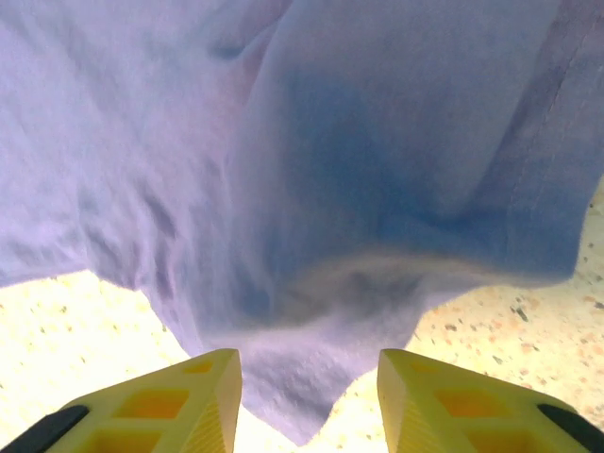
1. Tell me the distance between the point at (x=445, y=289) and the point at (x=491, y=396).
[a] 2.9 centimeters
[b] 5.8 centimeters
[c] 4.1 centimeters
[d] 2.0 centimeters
[c] 4.1 centimeters
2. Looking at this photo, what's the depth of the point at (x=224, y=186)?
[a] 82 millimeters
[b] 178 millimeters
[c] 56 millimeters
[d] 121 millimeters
[d] 121 millimeters
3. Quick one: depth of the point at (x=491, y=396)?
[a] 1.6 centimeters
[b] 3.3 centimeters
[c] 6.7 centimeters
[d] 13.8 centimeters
[c] 6.7 centimeters
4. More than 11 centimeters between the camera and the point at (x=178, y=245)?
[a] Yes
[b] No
[a] Yes
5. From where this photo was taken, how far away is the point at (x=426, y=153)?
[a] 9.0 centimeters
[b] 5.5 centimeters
[a] 9.0 centimeters
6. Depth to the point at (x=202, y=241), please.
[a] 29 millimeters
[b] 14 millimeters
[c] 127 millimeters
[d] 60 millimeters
[c] 127 millimeters
